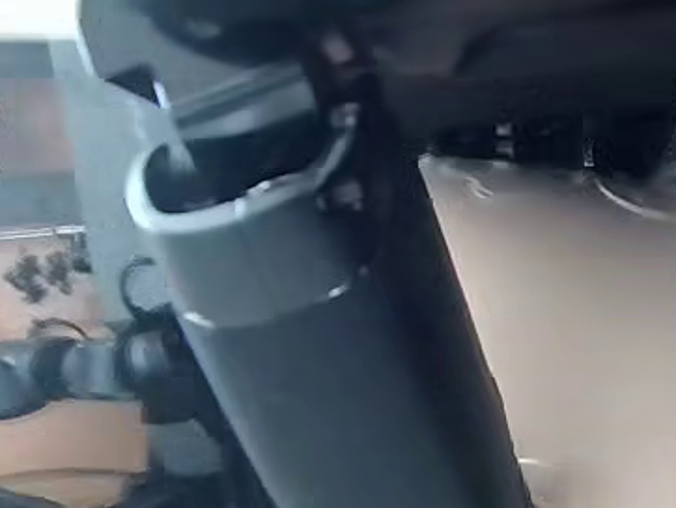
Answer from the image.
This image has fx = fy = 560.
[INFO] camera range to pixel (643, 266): 10 centimetres
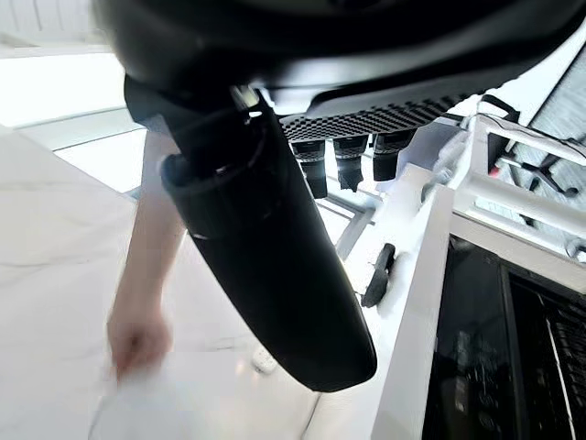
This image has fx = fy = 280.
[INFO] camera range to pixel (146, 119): 5 centimetres
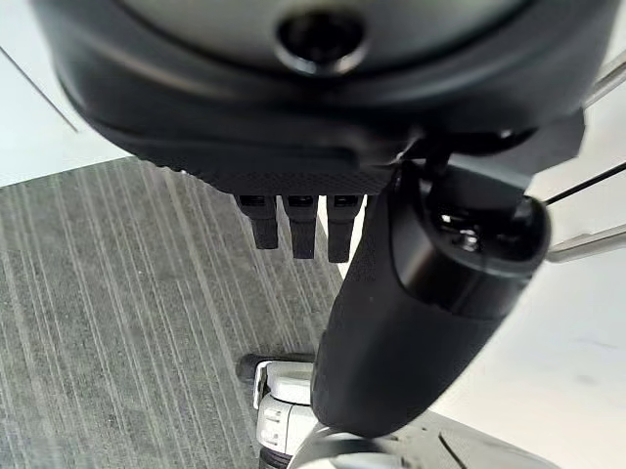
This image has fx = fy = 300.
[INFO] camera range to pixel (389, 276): 7 centimetres
